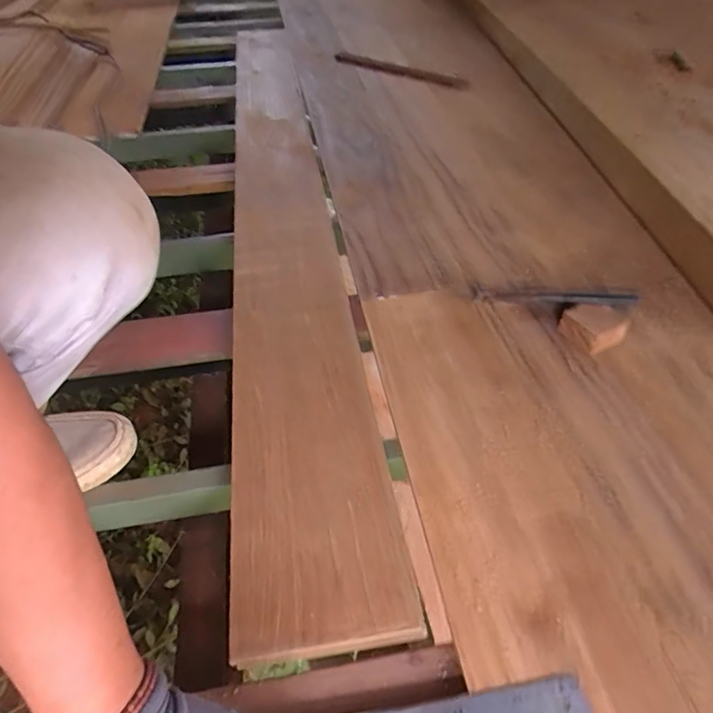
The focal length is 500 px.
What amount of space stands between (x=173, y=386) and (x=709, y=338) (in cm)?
181.5

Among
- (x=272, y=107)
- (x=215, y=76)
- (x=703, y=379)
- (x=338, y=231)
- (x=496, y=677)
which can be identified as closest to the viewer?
(x=496, y=677)

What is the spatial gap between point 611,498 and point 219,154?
3.694 ft

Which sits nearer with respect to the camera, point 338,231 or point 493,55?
point 338,231

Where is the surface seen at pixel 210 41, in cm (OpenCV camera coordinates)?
(-47.0, -101.7, 162.2)

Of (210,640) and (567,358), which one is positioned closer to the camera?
(210,640)

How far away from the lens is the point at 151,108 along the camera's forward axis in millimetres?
1334

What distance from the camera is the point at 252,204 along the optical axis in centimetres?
94.8

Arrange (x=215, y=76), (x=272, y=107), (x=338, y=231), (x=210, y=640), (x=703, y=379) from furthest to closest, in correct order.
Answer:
(x=215, y=76) > (x=272, y=107) > (x=338, y=231) > (x=703, y=379) > (x=210, y=640)

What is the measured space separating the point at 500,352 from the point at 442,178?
45.3cm

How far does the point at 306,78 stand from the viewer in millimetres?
1304

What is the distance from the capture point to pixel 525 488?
1.761 feet

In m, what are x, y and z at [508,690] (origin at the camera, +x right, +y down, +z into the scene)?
(0.126, 0.276, 0.416)

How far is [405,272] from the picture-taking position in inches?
31.21

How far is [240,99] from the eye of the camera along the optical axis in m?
1.21

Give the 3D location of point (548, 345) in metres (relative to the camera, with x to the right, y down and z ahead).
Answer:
(0.263, -0.015, 0.690)

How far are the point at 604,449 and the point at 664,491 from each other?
68 millimetres

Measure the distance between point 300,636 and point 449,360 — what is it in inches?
14.56

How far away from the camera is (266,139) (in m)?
1.08

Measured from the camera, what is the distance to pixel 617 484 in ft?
1.77

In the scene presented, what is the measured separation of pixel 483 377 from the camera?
2.104 feet

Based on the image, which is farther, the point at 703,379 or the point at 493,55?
the point at 493,55

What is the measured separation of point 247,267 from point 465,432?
1.425 feet
